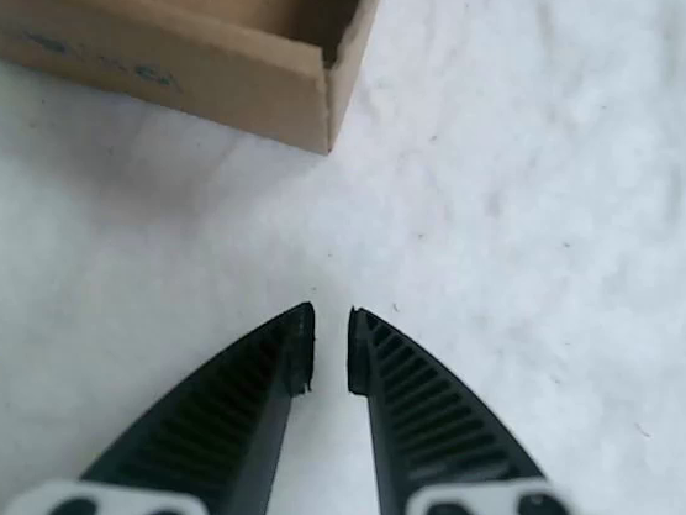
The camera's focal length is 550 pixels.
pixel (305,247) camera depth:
0.184 meters
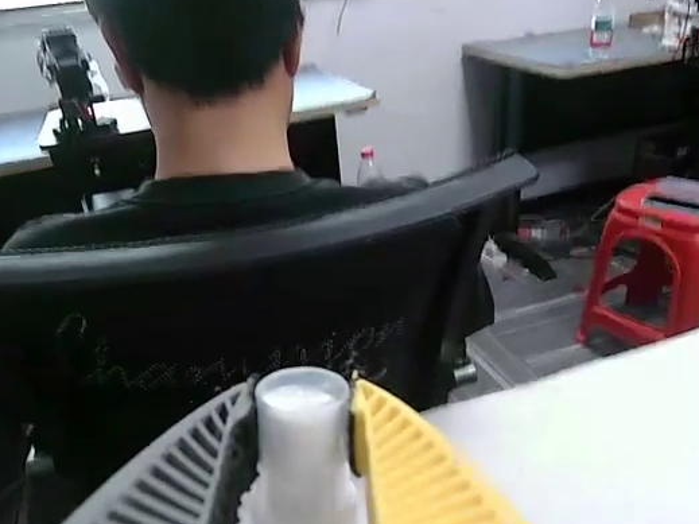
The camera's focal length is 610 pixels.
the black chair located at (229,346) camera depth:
0.490 meters
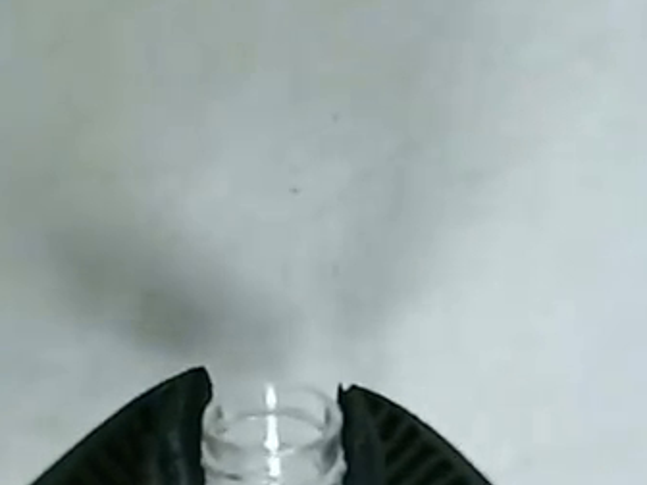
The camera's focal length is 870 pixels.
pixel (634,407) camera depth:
0.173 meters
